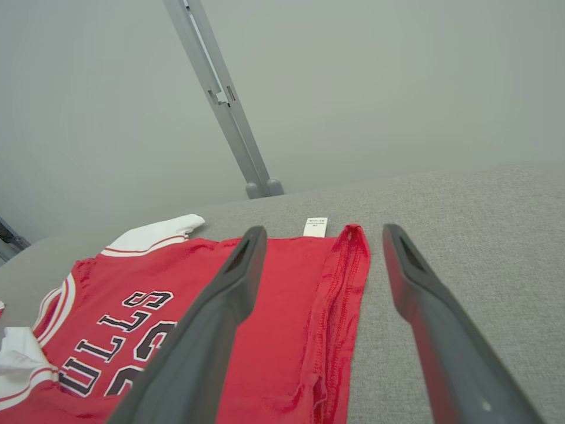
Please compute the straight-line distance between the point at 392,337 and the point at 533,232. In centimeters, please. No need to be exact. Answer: Approximately 19 cm
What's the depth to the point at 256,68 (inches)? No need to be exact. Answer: Approximately 27 in
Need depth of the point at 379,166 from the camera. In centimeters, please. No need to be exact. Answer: Approximately 76 cm
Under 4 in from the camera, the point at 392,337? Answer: Nope
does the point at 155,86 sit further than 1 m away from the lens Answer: Nope
